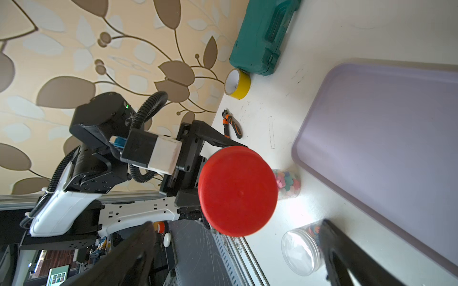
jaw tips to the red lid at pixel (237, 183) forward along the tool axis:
3.2cm
